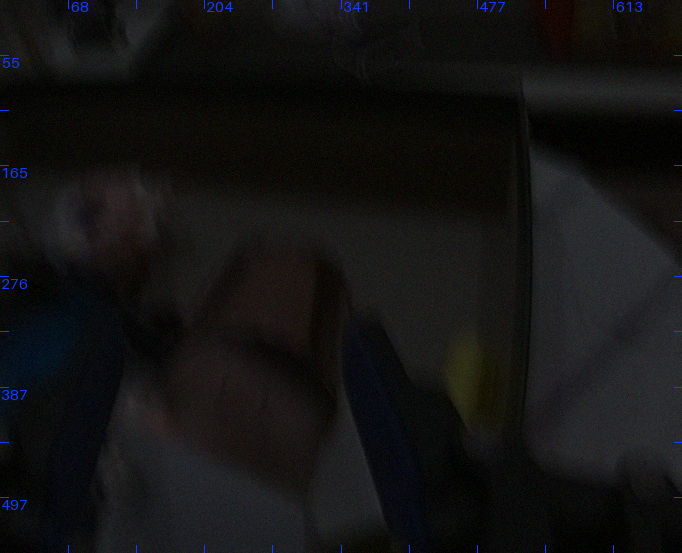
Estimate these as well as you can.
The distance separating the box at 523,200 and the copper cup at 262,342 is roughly 108 mm.
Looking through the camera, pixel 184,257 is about 247 mm away.
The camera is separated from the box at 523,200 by 190 mm.
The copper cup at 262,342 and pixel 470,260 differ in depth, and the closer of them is the copper cup at 262,342.
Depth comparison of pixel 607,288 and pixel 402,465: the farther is pixel 607,288.
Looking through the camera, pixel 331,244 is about 248 mm away.
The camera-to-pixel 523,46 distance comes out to 977 mm.
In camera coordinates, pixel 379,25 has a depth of 1054 mm.
